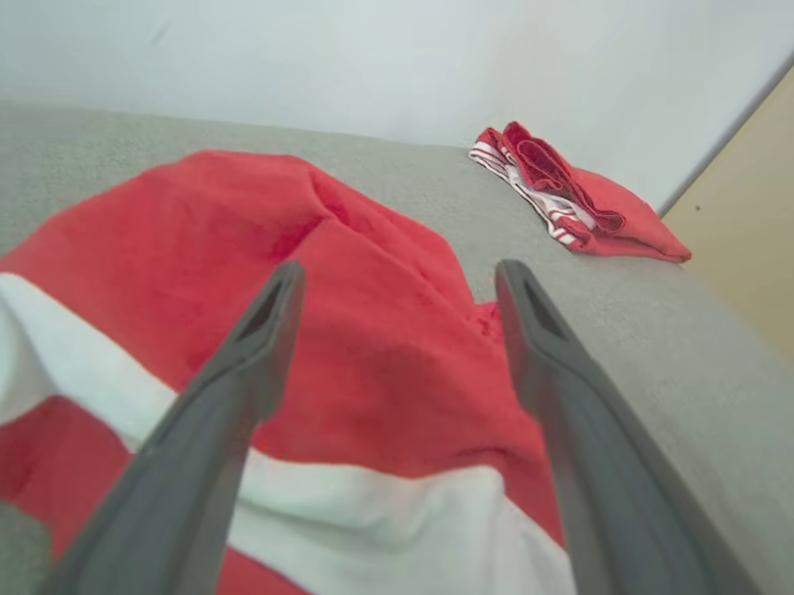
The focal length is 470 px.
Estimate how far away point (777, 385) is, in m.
0.392
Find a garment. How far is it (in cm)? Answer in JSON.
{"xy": [601, 220], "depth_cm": 41.9}
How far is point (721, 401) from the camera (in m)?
0.330
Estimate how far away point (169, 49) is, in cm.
43.9
